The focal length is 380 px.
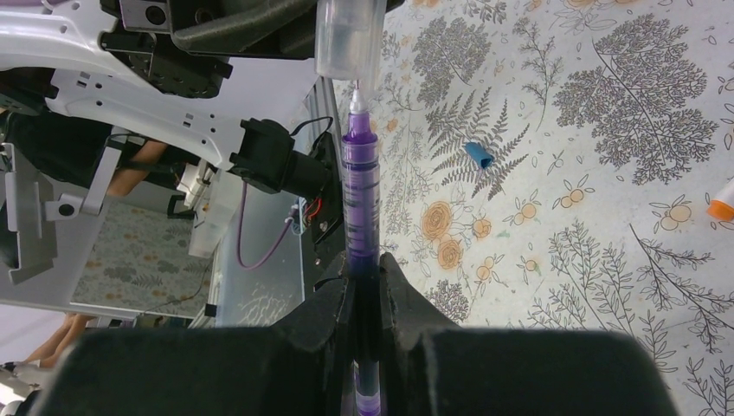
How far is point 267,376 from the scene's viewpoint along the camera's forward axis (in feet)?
0.102

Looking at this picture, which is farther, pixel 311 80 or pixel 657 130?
pixel 311 80

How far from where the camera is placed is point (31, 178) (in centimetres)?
58.4

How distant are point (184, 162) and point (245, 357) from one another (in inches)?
62.76

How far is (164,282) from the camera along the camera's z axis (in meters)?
2.199

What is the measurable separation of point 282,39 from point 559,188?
0.224m

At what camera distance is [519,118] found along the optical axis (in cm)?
32.3

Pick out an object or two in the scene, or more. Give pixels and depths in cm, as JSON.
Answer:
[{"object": "purple-barrelled pen", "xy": [361, 173], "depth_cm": 9.7}]

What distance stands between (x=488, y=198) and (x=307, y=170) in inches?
11.77

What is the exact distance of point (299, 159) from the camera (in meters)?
0.540

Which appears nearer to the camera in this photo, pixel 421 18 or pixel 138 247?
pixel 421 18

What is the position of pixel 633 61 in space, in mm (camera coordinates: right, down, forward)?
(183, -105, 259)

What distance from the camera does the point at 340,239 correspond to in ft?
1.624

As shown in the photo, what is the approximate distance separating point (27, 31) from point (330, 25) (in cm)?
32.8

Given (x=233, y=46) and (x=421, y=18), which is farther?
(x=421, y=18)

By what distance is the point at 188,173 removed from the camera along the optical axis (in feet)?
4.723

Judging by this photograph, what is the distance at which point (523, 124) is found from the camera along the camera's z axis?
0.318m

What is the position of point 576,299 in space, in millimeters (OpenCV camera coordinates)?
(133, 56, 241)
